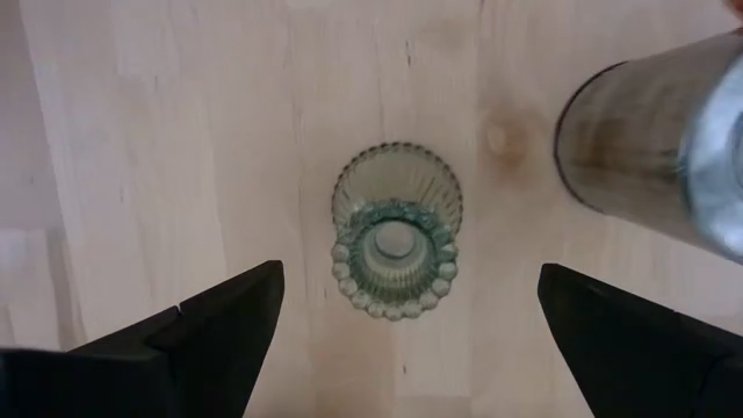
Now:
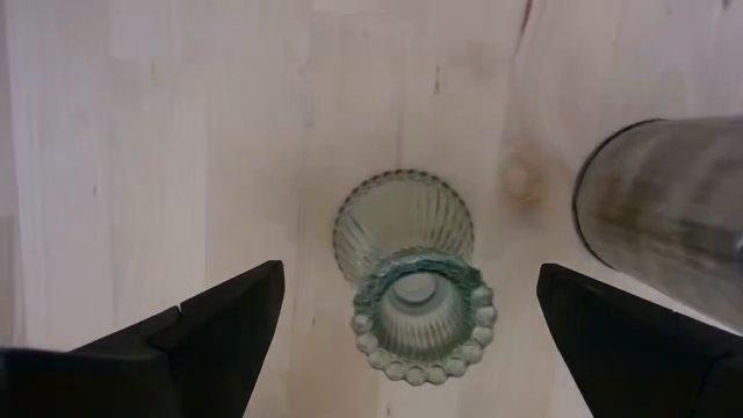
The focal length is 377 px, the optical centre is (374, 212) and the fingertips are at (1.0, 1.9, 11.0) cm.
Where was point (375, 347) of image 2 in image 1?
[356, 290]
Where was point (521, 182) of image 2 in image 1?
[501, 141]
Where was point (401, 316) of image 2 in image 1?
[383, 267]
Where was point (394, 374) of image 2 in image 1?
[374, 311]
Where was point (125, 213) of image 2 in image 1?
[150, 213]
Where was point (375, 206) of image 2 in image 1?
[364, 178]
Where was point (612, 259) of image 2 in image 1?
[600, 204]
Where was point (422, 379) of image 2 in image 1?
[399, 313]
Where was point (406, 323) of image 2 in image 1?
[388, 273]
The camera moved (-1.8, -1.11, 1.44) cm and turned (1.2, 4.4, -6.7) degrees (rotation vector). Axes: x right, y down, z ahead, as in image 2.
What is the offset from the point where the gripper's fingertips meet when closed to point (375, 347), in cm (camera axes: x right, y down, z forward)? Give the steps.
Match in image 1: (356, 290)
Lens distortion: small
With the camera's turn undone = (356, 290) rotated by (-1.2, -4.4, 6.7) degrees = (317, 295)
Parallax in x = 317 − 375 = -58 px
Pixels from centre = 317 − 374 = -57 px
Depth = (focal length × move right − pixels from centre × move ahead) ÷ parallax = (377 × (-1.8) − (-57) × 1.44) ÷ (-58) = (-678.6 − (-82.08)) ÷ (-58) = -596.52 ÷ (-58) = 10.3 cm
Right of the camera = (x − centre x) × depth ÷ focal length = (375 − 374) × 10.3 ÷ 377 = 0.0 cm
Down from the camera = (y − centre y) × depth ÷ focal length = (347 − 212) × 10.3 ÷ 377 = 3.7 cm
Offset = (right, down, depth) − fingertips = (0.0, 3.7, 10.3) − (1.0, 1.9, 11.0) = (-1.0, 1.8, -0.7) cm
Between the fingers? maybe
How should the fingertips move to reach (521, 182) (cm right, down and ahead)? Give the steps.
Match in image 1: (501, 141)
Lens distortion: small
With the camera's turn undone = (501, 141) rotated by (-1.2, -4.4, 6.7) degrees = (476, 164)
Parallax in x = 476 − 521 = -45 px
Pixels from centre = 476 − 374 = 102 px
Depth = (focal length × move right − pixels from centre × move ahead) ÷ parallax = (377 × (-1.8) − 102 × 1.44) ÷ (-45) = (-678.6 − 146.88) ÷ (-45) = -825.48 ÷ (-45) = 18.3 cm
Right of the camera = (x − centre x) × depth ÷ focal length = (521 − 374) × 18.3 ÷ 377 = 7.1 cm
Down from the camera = (y − centre y) × depth ÷ focal length = (182 − 212) × 18.3 ÷ 377 = -1.5 cm
Offset = (right, down, depth) − fingertips = (7.1, -1.5, 18.3) − (1.0, 1.9, 11.0) = (6.1, -3.4, 7.3) cm
Between the fingers? no
